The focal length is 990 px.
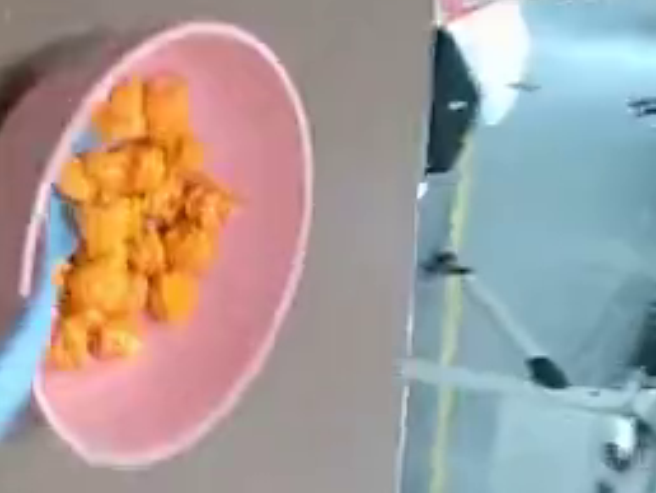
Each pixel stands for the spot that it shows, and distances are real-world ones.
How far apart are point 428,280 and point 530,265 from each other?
1211 millimetres

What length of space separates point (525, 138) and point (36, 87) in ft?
11.601

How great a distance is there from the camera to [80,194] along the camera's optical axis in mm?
307

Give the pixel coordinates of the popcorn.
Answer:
(133, 222)

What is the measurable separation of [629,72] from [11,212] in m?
4.726

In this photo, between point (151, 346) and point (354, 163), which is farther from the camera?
point (354, 163)

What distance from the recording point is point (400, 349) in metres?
0.637

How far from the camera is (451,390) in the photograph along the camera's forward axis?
8.979 ft

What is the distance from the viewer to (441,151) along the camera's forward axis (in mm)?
2223

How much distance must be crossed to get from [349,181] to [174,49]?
22.5 centimetres

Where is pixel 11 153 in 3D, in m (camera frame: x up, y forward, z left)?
(0.025, 0.256, 0.085)

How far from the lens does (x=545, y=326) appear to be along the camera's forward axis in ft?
14.547

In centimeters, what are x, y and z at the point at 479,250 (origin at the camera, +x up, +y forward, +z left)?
(-1.5, 354.5, -51.0)

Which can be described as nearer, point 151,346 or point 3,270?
point 3,270

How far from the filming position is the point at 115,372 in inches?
13.00

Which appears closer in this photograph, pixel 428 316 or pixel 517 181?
pixel 428 316

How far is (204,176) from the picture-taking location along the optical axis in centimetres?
35.2

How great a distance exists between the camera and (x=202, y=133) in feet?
1.137
